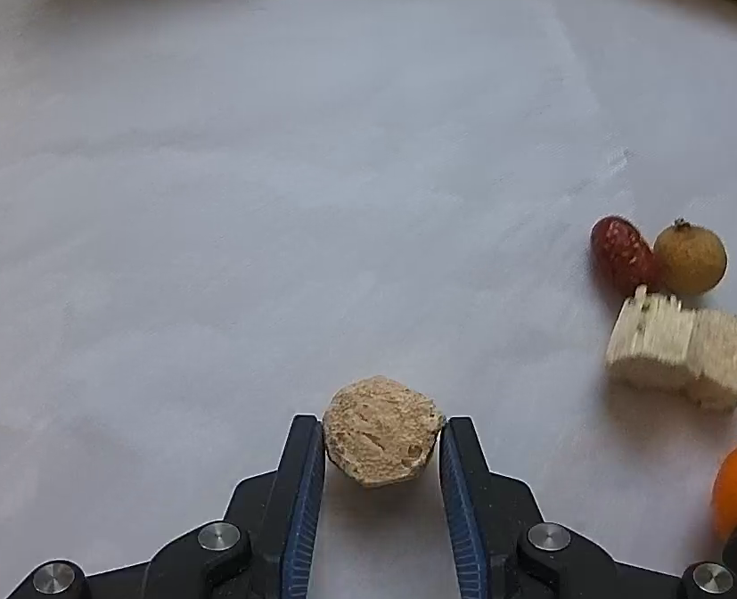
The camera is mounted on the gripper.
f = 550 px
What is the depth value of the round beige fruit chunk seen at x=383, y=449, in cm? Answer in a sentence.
In camera coordinates, the round beige fruit chunk seen at x=383, y=449 has a depth of 11.5cm.
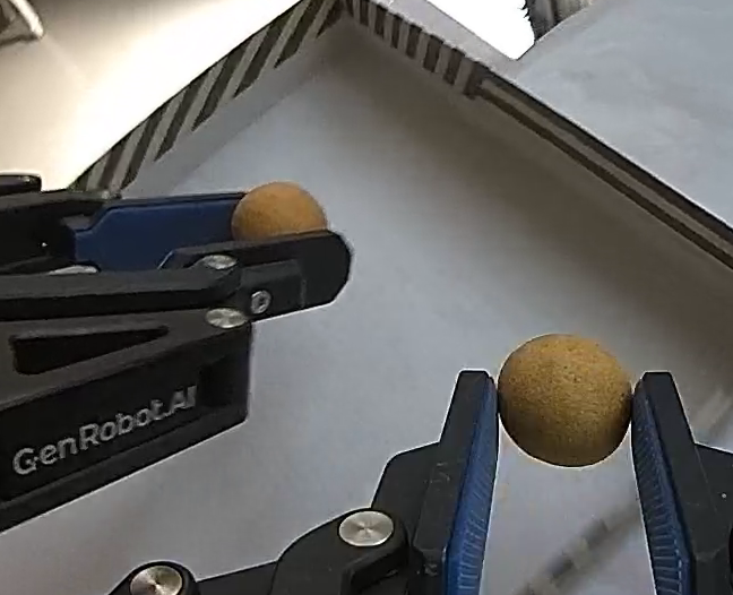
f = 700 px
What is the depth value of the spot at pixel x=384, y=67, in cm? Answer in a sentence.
In camera coordinates, the spot at pixel x=384, y=67 has a depth of 25.7cm.
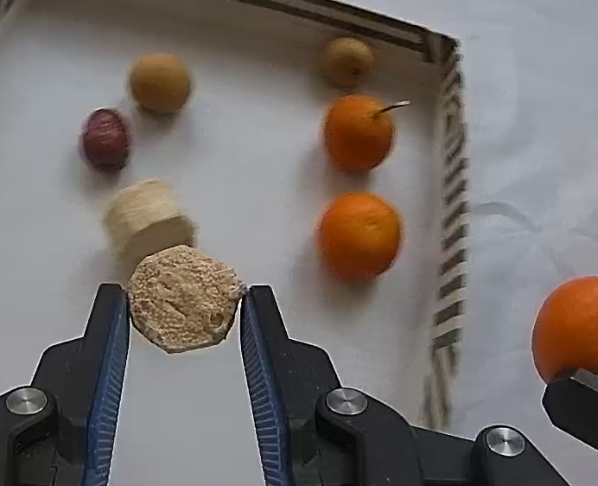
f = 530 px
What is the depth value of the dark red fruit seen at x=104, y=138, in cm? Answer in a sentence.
In camera coordinates, the dark red fruit seen at x=104, y=138 has a depth of 19.8cm.
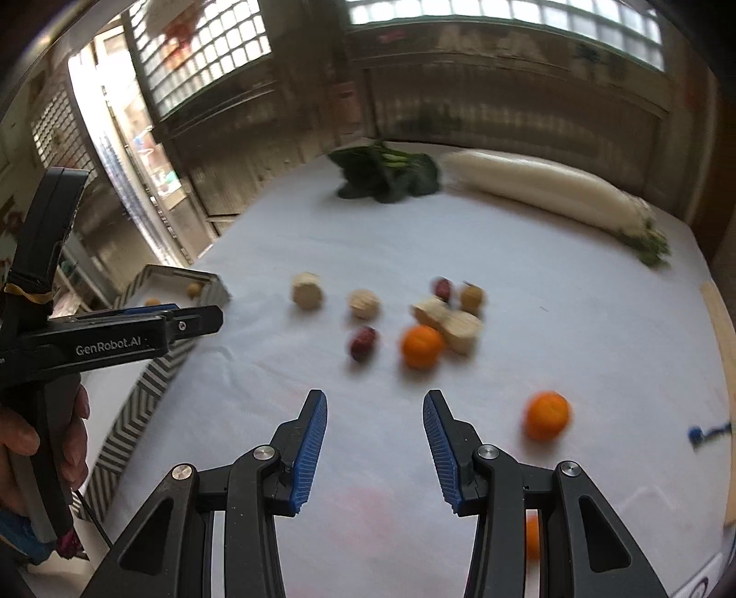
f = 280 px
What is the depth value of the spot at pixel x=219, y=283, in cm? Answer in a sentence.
In camera coordinates, the spot at pixel x=219, y=283 has a depth of 28.0cm.
